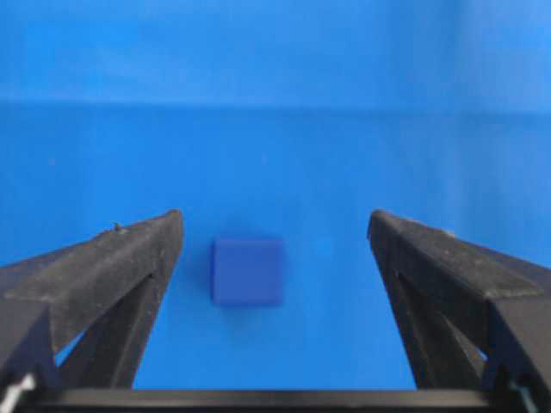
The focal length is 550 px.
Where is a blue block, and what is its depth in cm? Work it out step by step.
Position in the image: (247, 271)
Endpoints: (210, 271), (283, 271)
Size in the image = 283 - 210 = 73 px
Real size ≈ 3.9 cm
Depth = focal length × real size / size in the image = 550 × 3.9 / 73 = 29.4 cm
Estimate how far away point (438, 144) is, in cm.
34.4
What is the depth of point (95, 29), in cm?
34.4
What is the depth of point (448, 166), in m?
0.343
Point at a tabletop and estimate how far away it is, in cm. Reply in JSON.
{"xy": [344, 129], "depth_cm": 34.3}
